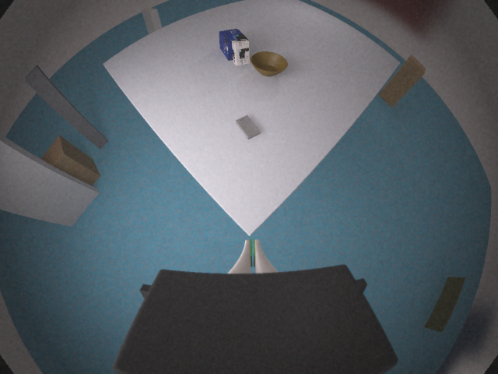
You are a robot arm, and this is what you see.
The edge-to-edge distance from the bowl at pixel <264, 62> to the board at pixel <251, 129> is 16.5 centimeters.
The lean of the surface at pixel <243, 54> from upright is 13°.
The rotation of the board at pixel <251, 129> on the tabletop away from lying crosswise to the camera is 57°.
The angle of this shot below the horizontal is 74°.
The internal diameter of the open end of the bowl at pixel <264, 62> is 11.9 centimeters.
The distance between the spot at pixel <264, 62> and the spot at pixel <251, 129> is 29.8 centimeters.
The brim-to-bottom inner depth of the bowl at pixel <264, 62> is 4.1 centimeters.
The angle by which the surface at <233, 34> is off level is 0°.
